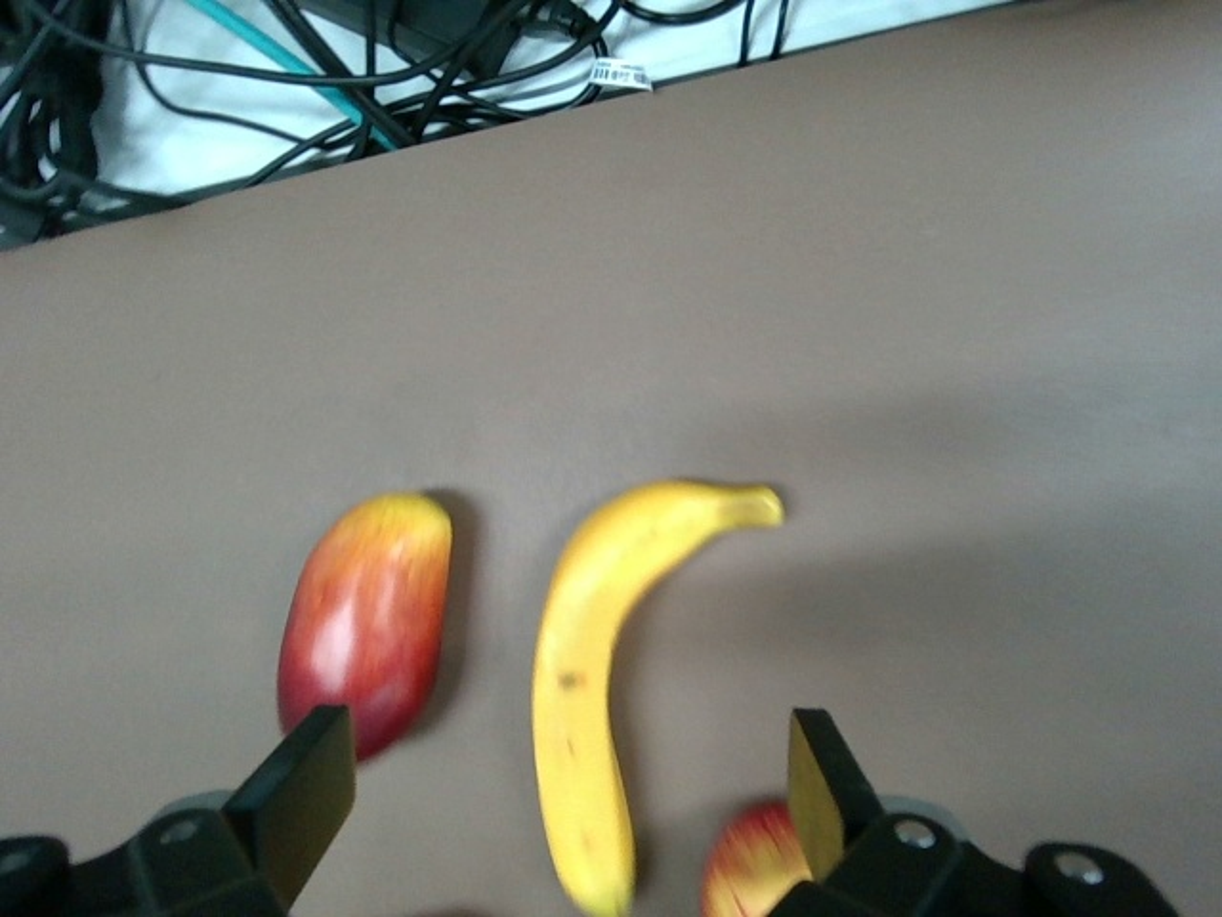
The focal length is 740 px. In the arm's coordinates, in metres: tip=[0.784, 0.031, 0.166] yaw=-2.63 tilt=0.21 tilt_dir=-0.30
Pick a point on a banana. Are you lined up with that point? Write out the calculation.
Banana: pixel (583, 688)
Going straight down, the gripper lands at: (650, 631)
Error right in the picture ~ -0.023 m
Error up in the picture ~ -0.017 m
Picture right, in the arm's axes = (cos(yaw), sin(yaw)) = (cos(-2.63), sin(-2.63)) = (-0.872, -0.490)
Picture up, in the arm's axes = (-sin(yaw), cos(yaw)) = (0.490, -0.872)
Move = error right * picture right + error up * picture up = -0.023 * (-0.872, -0.490) + (-0.017) * (0.490, -0.872) = (0.012, 0.026) m
Goal = tip + move = (0.784, 0.031) + (0.012, 0.026) = (0.796, 0.057) m
Distance to move = sqrt(0.012**2 + 0.026**2) = 0.029 m
Lined up (within 0.02 m)? 0.029 >= 0.02, so no
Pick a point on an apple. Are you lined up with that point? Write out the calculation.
Apple: pixel (749, 862)
Going straight down, the gripper lands at: (650, 631)
Error right in the picture ~ 0.041 m
Error up in the picture ~ -0.078 m
Picture right, in the arm's axes = (cos(yaw), sin(yaw)) = (cos(-2.63), sin(-2.63)) = (-0.872, -0.490)
Picture up, in the arm's axes = (-sin(yaw), cos(yaw)) = (0.490, -0.872)
Move = error right * picture right + error up * picture up = 0.041 * (-0.872, -0.490) + (-0.078) * (0.490, -0.872) = (-0.074, 0.048) m
Goal = tip + move = (0.784, 0.031) + (-0.074, 0.048) = (0.710, 0.079) m
Distance to move = sqrt((-0.074)**2 + 0.048**2) = 0.088 m
Lined up (within 0.02 m)? 0.088 >= 0.02, so no
